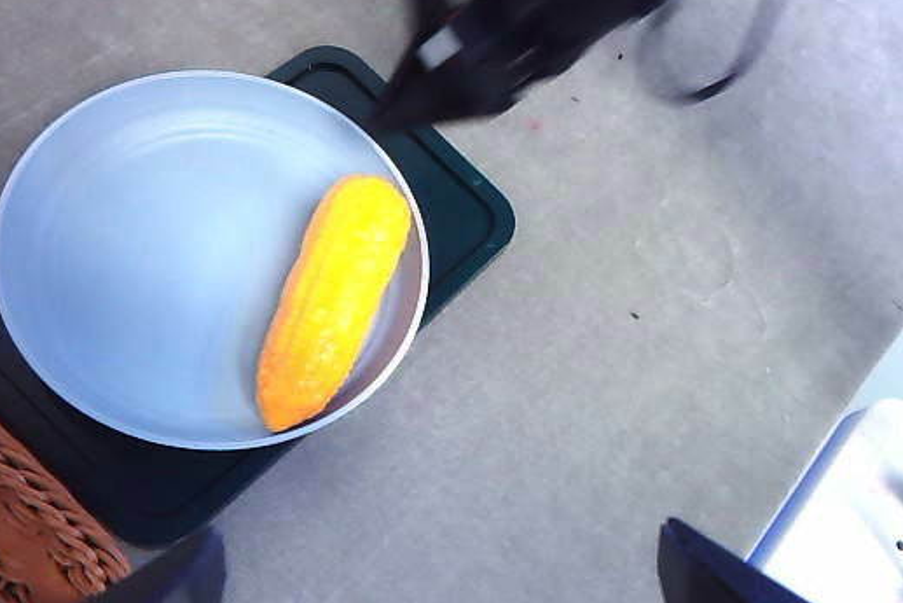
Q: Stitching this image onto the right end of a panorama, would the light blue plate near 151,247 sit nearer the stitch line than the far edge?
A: yes
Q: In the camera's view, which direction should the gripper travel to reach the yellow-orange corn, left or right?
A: left
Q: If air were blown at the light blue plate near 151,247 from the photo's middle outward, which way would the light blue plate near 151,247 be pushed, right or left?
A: left
